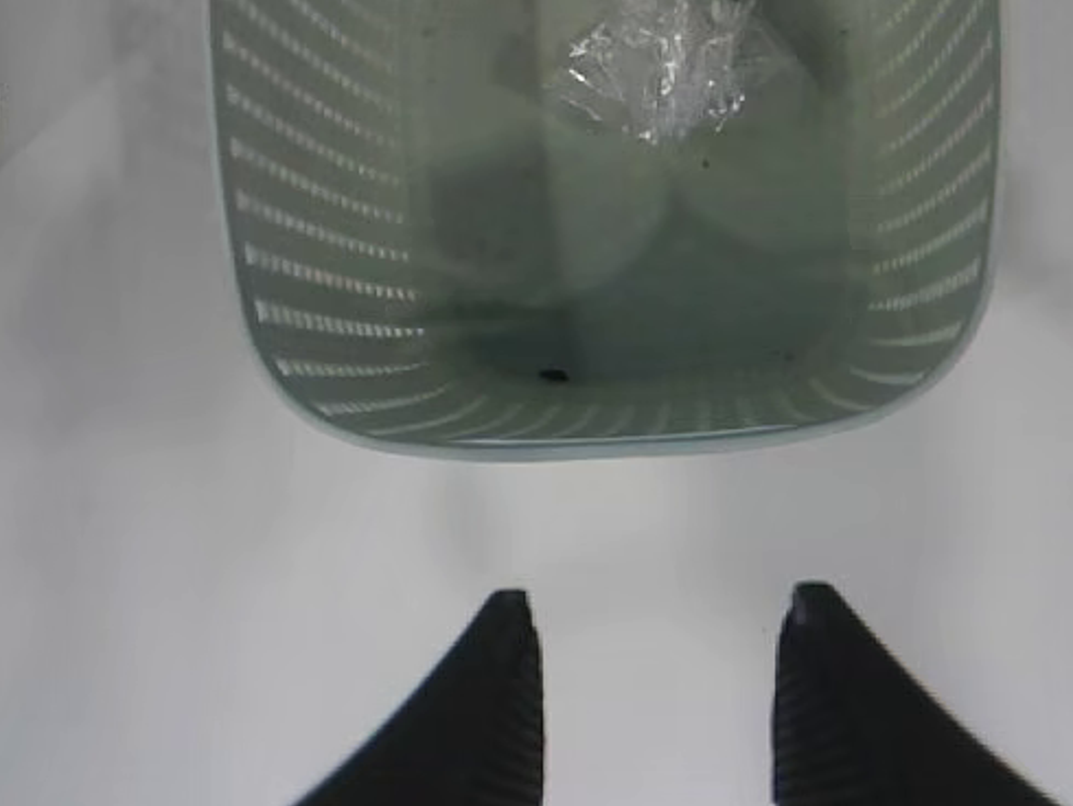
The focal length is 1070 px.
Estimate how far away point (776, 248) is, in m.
0.294
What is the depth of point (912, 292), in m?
0.253
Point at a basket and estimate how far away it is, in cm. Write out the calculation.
Pixel: (616, 432)
Endpoints: (222, 183), (997, 183)
Size in pixels = 997 - 222 = 775 px
Physical size ~ 15.2 cm
Distance from the camera = focal length * physical size / size in pixels = 1070 * 15.2 / 775 = 21.0 cm
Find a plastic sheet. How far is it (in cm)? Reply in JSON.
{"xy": [658, 51], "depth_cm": 26.4}
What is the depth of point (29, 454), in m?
0.307
